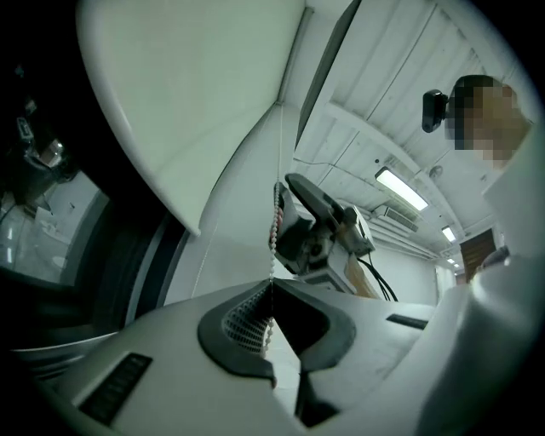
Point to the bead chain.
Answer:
[275, 216]

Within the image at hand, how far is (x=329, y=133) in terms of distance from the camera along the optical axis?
4.186 ft

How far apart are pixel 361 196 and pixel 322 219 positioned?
2.32 metres

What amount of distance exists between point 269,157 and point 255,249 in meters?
0.38

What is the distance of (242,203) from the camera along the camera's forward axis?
380 millimetres

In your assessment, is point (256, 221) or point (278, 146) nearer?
point (256, 221)

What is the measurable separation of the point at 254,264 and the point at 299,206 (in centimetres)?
182.6

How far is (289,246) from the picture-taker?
7.01 inches

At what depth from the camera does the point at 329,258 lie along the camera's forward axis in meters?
0.13

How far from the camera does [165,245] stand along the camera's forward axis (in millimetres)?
242

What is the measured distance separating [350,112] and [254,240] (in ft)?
4.64

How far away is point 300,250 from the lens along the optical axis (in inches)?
6.97

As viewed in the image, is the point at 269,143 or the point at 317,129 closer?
the point at 269,143

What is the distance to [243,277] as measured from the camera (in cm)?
29.0

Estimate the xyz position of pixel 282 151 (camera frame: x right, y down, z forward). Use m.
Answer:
(0.040, -0.298, 0.542)

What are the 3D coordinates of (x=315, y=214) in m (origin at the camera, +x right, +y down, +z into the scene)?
(0.060, -0.004, 0.177)

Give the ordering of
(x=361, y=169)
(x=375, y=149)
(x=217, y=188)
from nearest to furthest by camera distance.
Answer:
1. (x=217, y=188)
2. (x=375, y=149)
3. (x=361, y=169)

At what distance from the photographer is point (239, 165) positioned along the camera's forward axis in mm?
446
